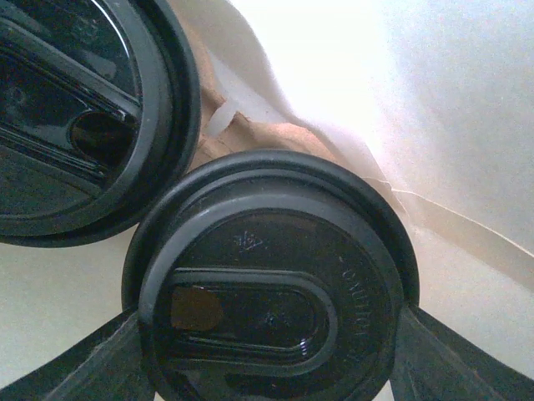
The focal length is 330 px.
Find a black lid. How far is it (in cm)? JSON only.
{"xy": [275, 262], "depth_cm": 8.8}
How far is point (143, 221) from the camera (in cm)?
10.1
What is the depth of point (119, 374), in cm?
7.9
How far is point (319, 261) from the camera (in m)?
0.087
